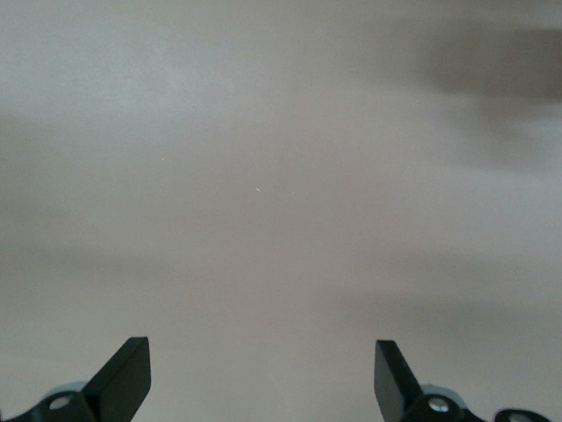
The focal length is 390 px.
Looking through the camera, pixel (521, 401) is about 60.2 centimetres away.
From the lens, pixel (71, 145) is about 59.0 centimetres away.
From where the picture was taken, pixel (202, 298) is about 61.3 centimetres away.
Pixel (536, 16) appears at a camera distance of 51.4 centimetres.
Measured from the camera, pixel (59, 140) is 59.0 centimetres away.
